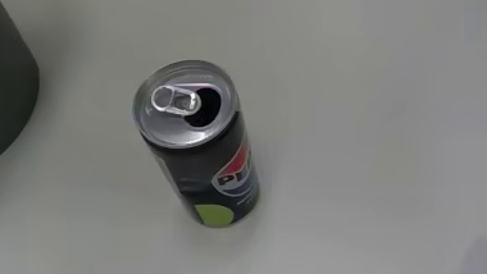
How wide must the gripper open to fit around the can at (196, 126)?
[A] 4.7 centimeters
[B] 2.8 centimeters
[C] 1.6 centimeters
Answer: A
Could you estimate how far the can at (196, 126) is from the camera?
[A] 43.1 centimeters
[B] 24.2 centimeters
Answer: B
